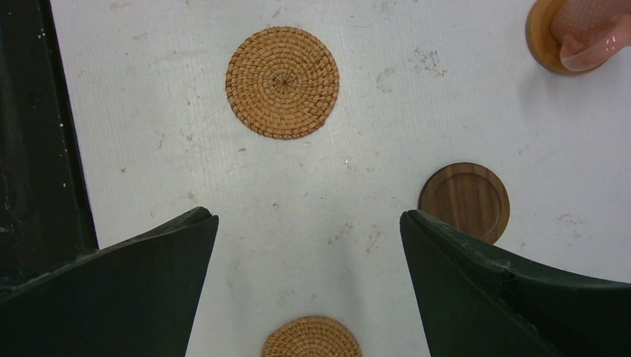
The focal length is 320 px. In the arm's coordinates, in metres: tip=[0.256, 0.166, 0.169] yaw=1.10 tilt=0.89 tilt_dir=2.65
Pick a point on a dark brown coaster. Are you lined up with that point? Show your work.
Dark brown coaster: at (463, 197)
Where the gripper would land if it went straight down: (304, 199)
Error right in the image ≈ 0.153 m
Error up in the image ≈ 0.003 m
Image right, in the arm's axes = (cos(yaw), sin(yaw)) = (cos(1.10), sin(1.10)) = (0.454, 0.891)
Image up, in the arm's axes = (-sin(yaw), cos(yaw)) = (-0.891, 0.454)
Move = error right × image right + error up × image up = 0.153 × (0.454, 0.891) + 0.003 × (-0.891, 0.454) = (0.067, 0.138) m
Goal = tip + move = (0.256, 0.166) + (0.067, 0.138) = (0.323, 0.304) m
Distance to move = √(0.067² + 0.138²) = 0.153 m
Lined up (within 0.02 m)? 0.153 ≥ 0.02, so no
